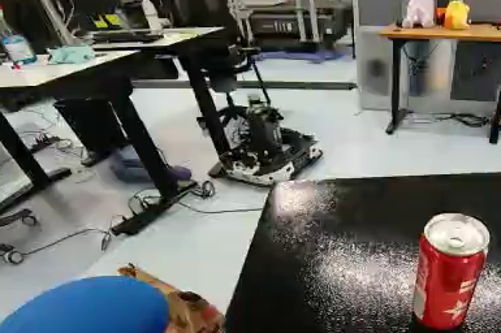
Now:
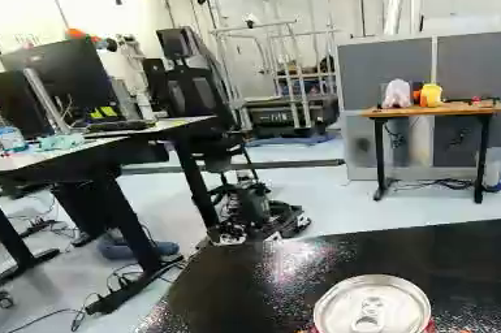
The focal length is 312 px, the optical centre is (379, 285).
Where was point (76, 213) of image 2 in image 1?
[82, 131]
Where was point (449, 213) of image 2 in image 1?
[463, 154]
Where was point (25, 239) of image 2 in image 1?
[35, 157]
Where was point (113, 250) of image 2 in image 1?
[127, 172]
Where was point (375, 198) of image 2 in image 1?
[388, 131]
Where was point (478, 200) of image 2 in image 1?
[493, 141]
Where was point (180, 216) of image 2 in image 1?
[184, 138]
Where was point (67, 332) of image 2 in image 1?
[98, 250]
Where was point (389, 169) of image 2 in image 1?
[404, 99]
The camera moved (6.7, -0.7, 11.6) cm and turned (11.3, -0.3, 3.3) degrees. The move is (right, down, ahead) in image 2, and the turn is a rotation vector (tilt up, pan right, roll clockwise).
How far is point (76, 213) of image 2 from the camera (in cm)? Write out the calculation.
Match in image 1: (82, 131)
Lens distortion: too large to triangulate
Depth by eye ≈ 254.9 cm
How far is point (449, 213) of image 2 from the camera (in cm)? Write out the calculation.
Match in image 1: (463, 154)
Lens distortion: small
Corrected for the turn = (463, 154) rotated by (-11.3, 0.3, -3.3) degrees = (454, 217)
Parallax in x = 454 - 449 = 5 px, too small to triangulate
Depth by eye ≈ 248.1 cm
